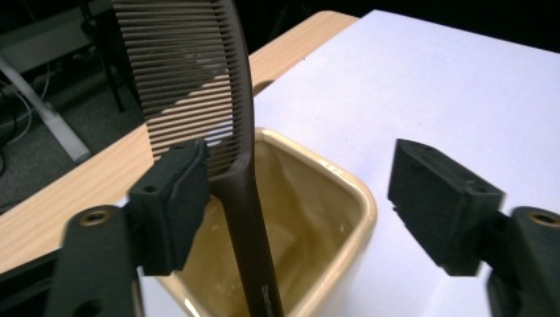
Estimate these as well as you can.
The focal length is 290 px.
[request] distance camera the surface at 365,157
[reply] 26.8 cm
[request] What's the depth to the cream square cup located at 330,192?
[reply] 13.8 cm
[request] how far is the cream square cup located at 330,192 from the surface at 307,69 in real life
[reply] 25.8 cm
[request] Kindly provide the distance between the surface at 223,190 and the surface at 45,139.
[reply] 155.6 cm
